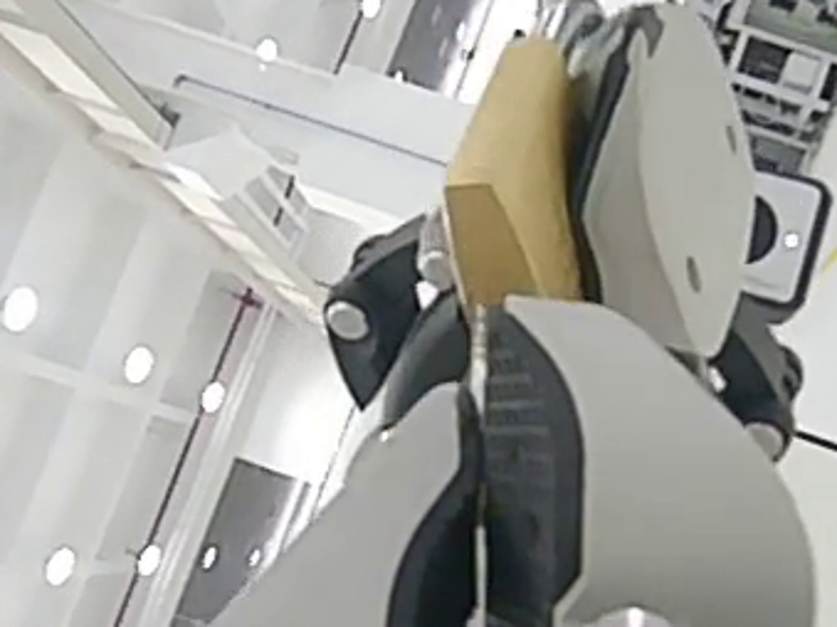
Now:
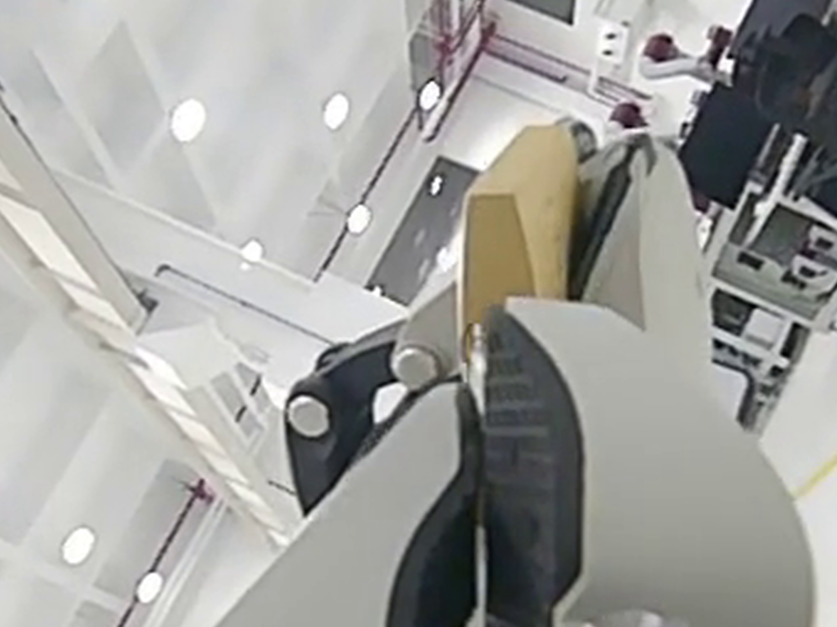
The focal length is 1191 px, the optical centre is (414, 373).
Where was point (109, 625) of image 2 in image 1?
[180, 437]
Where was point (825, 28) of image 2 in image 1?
out of view
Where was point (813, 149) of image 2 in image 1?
out of view
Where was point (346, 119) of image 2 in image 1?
out of view
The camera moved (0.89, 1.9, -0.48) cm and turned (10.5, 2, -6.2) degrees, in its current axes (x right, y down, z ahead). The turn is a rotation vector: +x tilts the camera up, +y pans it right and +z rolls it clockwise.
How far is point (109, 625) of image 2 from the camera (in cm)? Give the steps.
Match in image 1: (180, 437)
Lens distortion: small
Without the rotation = (180, 437) rotated by (-10.5, -2, 6.2) degrees = (112, 632)
Shift in y = 632 - 625 = 7 px, too small to triangulate
Depth: about 725.3 cm
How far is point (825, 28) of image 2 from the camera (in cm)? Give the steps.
Match in image 1: out of view, so can't triangulate
Depth: about 475.2 cm
